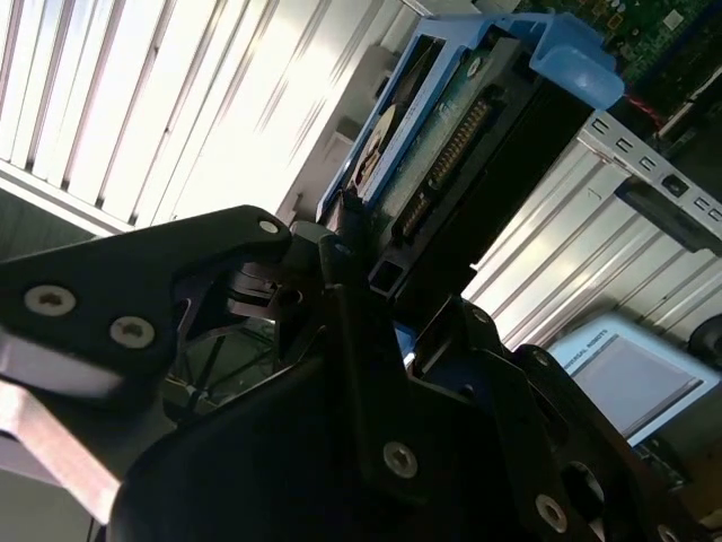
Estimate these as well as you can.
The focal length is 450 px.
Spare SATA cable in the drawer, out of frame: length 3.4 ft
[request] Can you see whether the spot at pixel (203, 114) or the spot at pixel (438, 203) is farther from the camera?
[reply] spot at pixel (203, 114)
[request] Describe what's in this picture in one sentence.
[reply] A black robotic gripper is up against a blue and black caddy holding what looks like a drive, with ridged metal panels, a green circuit board and a pale screen-like panel in the background.
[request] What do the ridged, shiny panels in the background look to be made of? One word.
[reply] Metal
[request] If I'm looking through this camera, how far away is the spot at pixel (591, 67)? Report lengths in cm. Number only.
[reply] 9.3
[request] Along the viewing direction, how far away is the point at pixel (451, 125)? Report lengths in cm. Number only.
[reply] 11.7
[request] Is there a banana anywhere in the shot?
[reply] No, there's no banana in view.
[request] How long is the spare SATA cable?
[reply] The spare SATA cable is 3.4 ft long.
